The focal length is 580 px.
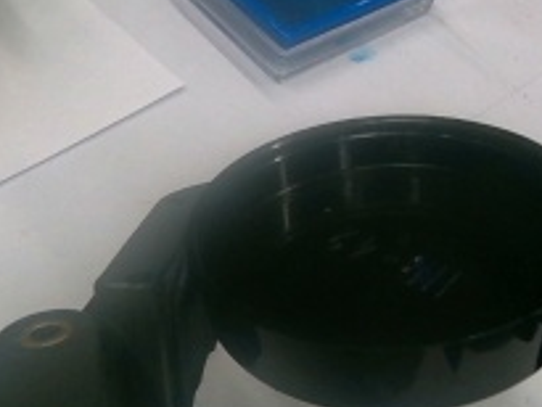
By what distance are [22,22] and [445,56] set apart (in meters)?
0.153

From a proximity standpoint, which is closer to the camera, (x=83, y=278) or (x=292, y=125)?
(x=83, y=278)

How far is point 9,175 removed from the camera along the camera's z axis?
6.39 inches

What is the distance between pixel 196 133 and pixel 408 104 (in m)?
0.078

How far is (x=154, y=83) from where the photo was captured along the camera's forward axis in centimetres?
19.1

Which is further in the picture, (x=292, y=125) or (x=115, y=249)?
(x=292, y=125)

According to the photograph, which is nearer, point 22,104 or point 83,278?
point 83,278

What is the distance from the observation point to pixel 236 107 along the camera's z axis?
19.1cm

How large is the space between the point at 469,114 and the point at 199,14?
0.347ft

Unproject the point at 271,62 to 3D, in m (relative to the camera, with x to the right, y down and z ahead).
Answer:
(0.000, -0.048, 0.198)

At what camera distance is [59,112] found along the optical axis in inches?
6.99

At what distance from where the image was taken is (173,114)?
184 millimetres

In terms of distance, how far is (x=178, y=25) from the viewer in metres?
0.209

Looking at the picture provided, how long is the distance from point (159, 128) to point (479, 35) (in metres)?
0.144

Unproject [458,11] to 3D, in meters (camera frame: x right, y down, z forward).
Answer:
(0.082, -0.084, 0.246)

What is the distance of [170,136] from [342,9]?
8.0cm

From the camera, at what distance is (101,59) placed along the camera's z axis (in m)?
0.193

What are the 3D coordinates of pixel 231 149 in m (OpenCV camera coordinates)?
(-0.012, -0.017, 0.180)

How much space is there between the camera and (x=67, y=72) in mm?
187

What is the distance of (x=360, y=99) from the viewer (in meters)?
0.203
